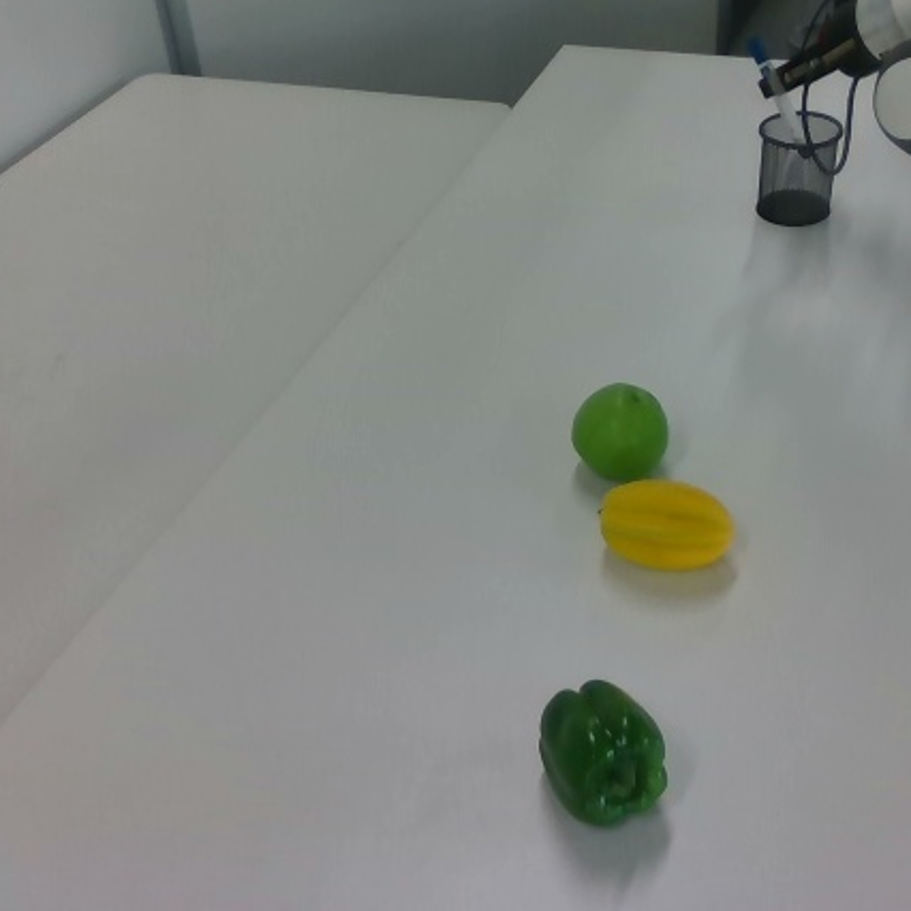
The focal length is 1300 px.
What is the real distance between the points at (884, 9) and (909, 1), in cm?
2.9
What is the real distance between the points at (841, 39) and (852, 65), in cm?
2.8
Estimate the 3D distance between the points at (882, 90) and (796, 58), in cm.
23.9
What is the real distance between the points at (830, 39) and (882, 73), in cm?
16.5
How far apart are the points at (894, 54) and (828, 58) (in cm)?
17.3
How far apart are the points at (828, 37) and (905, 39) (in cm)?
9.7
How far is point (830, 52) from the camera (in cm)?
128.0
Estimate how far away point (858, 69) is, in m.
1.276
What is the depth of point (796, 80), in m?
1.310
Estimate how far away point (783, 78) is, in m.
1.311
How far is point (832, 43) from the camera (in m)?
1.275
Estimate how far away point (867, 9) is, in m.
1.219
